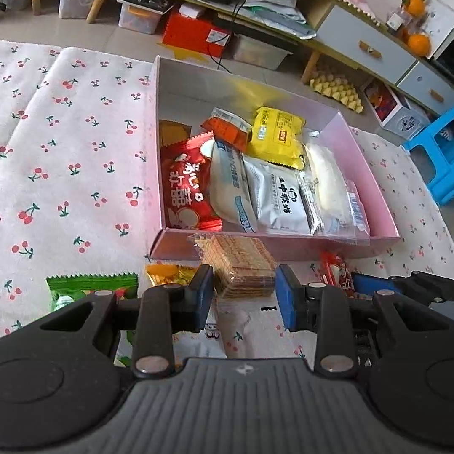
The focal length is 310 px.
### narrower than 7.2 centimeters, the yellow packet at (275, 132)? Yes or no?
Yes

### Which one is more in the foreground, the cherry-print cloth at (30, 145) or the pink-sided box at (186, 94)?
That's the cherry-print cloth.

